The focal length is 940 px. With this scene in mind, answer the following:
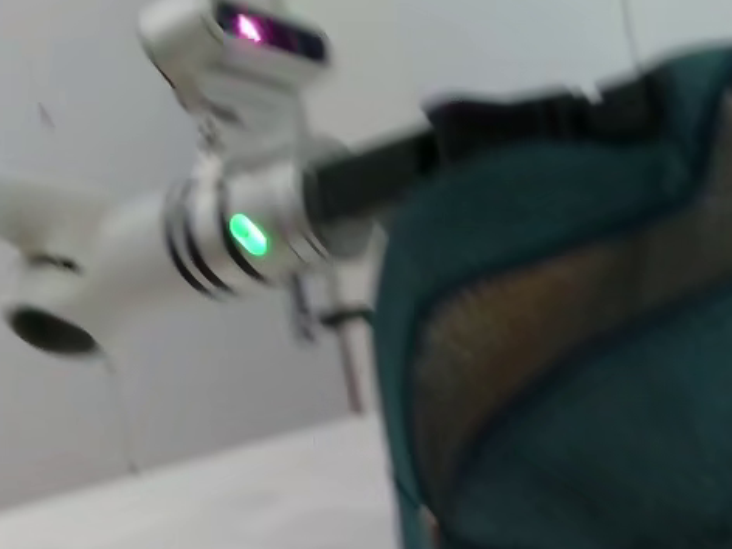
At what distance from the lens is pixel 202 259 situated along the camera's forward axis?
426 millimetres

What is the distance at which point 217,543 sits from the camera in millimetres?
570

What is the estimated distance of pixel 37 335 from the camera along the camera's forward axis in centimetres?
48.7

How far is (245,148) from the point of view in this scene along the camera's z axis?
43.9cm

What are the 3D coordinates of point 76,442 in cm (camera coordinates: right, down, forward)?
(-44.6, 26.1, 147.0)

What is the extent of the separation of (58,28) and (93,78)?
0.274 feet

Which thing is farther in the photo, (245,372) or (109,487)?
(245,372)

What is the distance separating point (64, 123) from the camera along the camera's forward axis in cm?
144.7

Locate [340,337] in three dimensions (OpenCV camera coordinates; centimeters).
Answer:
(-4.3, 10.6, 158.2)

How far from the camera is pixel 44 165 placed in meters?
1.442

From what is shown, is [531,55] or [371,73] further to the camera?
[371,73]

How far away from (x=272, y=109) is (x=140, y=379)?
1109 millimetres

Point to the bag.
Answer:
(647,405)

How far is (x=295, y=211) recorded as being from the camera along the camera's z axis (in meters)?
0.400

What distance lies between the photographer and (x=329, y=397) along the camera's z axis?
5.201 ft

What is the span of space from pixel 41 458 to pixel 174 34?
1182 millimetres

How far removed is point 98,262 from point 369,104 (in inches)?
34.15

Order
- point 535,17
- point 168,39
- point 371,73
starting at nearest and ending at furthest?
1. point 168,39
2. point 535,17
3. point 371,73
